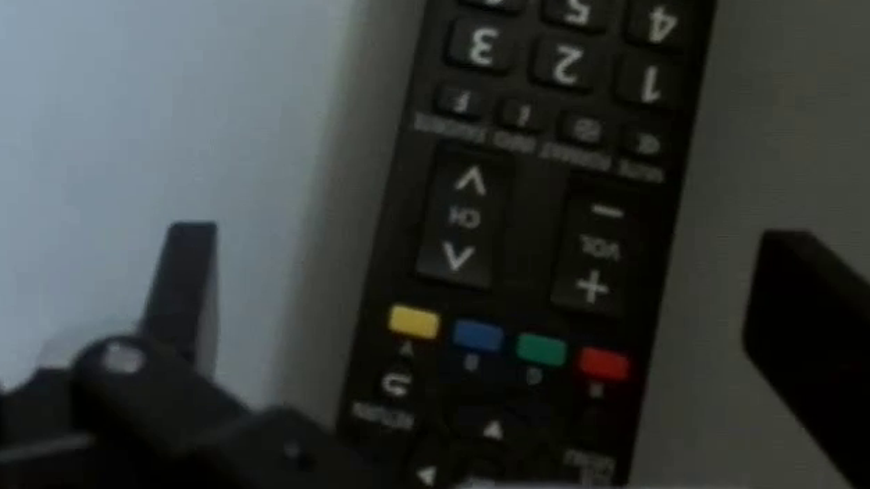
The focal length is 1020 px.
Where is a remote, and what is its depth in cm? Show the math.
Pixel: (502, 339)
Endpoints: (422, 35), (698, 87)
Span in the image = sqrt((698 - 422)^2 + (87 - 35)^2) = 281 px
Actual span: about 4.7 cm
Distance = focal length * actual span / span in the image = 1020 * 4.7 / 281 = 17.1 cm
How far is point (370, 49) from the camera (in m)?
0.199
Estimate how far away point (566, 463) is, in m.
0.163
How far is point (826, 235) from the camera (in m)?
0.201
